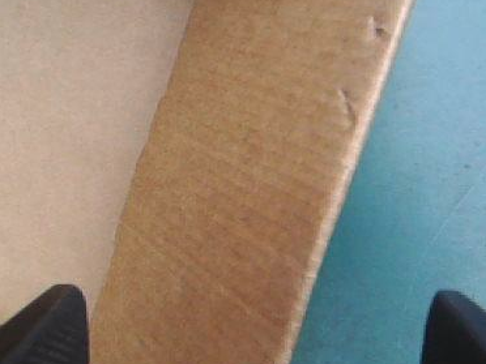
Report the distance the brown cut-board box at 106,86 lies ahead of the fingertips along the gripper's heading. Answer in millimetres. Close to 163 millimetres.
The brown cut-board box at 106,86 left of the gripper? yes
